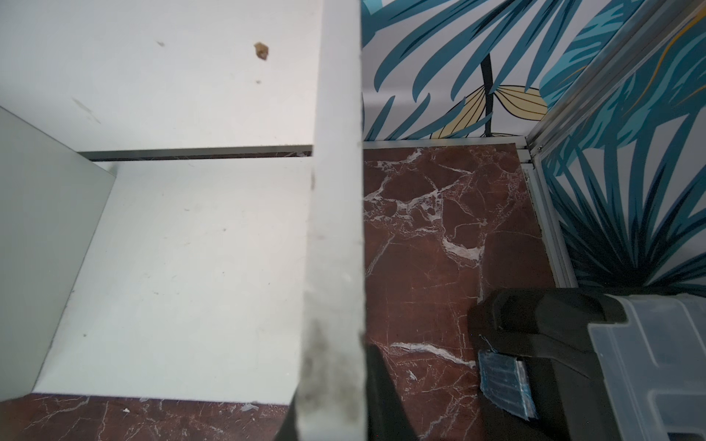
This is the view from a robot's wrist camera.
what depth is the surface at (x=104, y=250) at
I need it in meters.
0.168 meters

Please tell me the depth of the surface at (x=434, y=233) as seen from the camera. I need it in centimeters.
42.1 centimeters

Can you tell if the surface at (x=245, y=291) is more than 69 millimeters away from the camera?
yes

